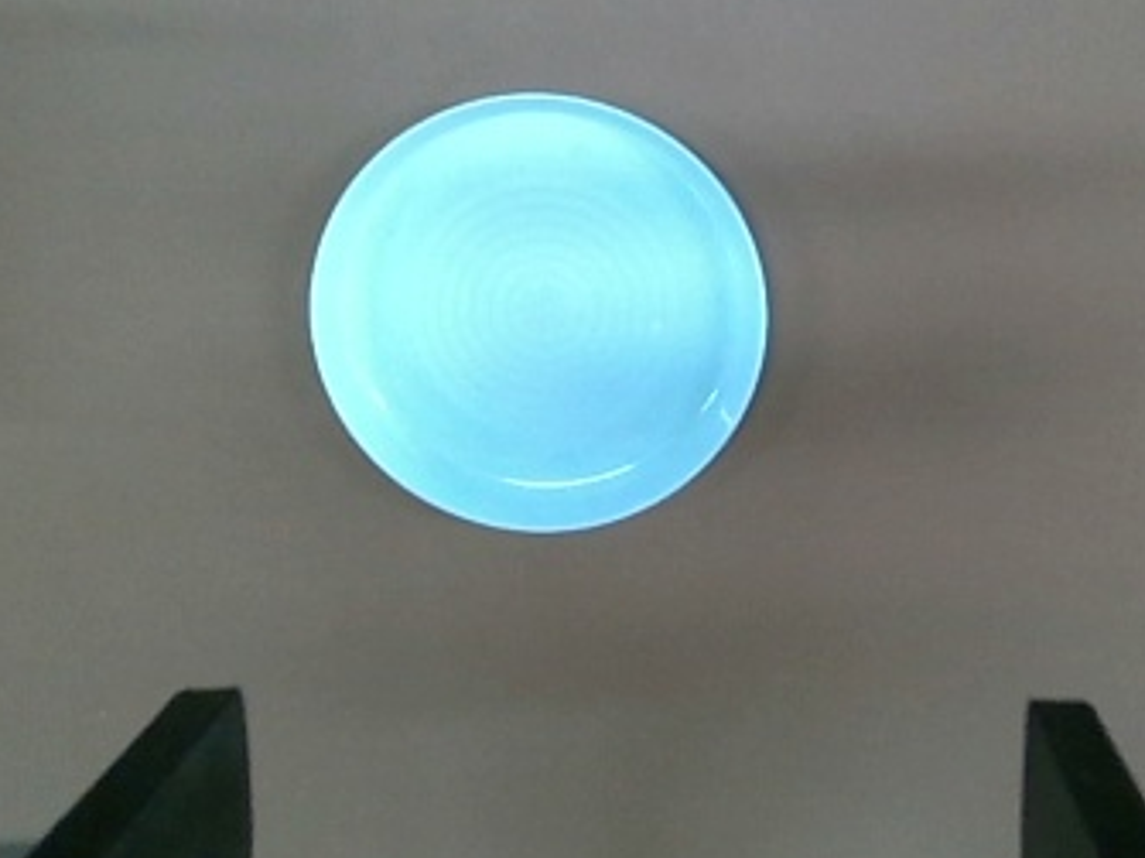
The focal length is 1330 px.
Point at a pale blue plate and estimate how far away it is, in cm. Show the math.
Pixel: (534, 278)
Edges: (381, 156), (695, 470)
Apparent span = √((695 - 381)² + (470 - 156)²) = 444 px
Real span ≈ 18.4 cm
Depth = focal length × real span / apparent span = 1330 × 18.4 / 444 = 55.1 cm
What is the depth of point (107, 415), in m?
0.559
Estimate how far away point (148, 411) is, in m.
0.560
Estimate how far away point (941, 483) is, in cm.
57.9
